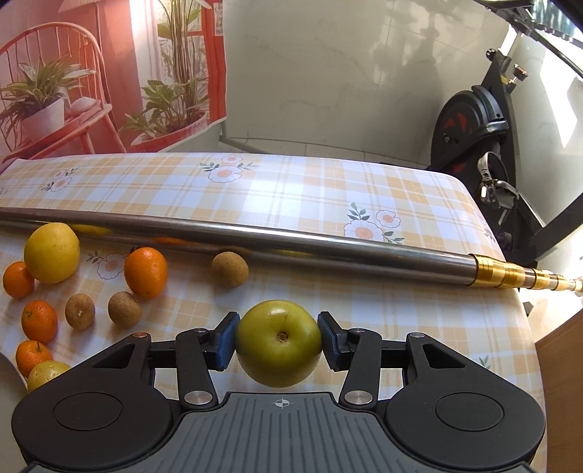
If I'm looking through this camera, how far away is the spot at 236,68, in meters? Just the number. 1.002
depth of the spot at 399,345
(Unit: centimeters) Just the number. 8.7
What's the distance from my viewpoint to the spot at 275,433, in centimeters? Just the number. 4.7
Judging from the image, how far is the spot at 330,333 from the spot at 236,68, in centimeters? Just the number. 126.6
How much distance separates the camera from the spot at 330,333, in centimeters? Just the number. 10.7
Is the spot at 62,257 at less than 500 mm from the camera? Yes.
